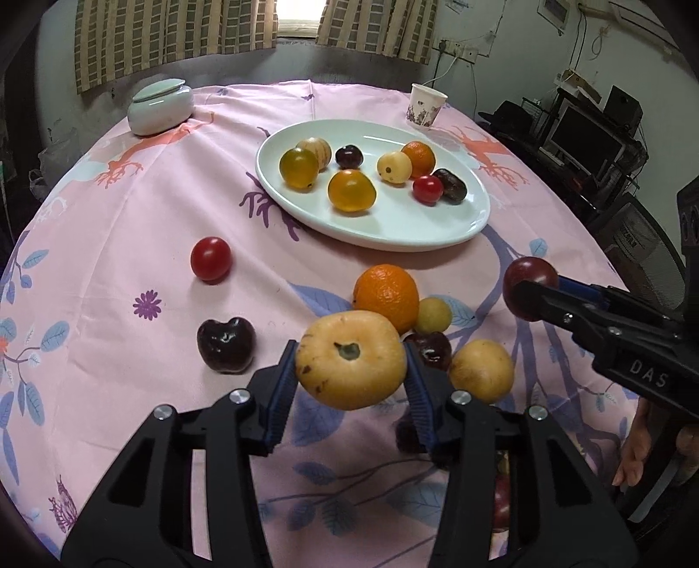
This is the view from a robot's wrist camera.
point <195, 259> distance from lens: 6.7 inches
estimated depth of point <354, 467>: 4.8 inches
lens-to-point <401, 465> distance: 4.9 inches
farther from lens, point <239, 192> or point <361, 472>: point <239, 192>
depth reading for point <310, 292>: 7.5 inches
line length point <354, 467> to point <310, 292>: 4.7 inches
